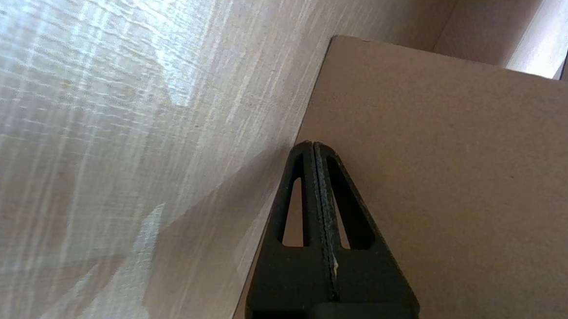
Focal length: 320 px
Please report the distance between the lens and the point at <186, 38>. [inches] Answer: 4 inches
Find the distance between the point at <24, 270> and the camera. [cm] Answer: 8 centimetres
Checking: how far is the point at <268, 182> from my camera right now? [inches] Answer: 6 inches
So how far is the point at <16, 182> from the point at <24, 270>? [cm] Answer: 3 centimetres
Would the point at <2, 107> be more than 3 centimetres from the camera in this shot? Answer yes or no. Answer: yes
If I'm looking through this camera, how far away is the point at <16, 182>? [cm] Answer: 7 centimetres
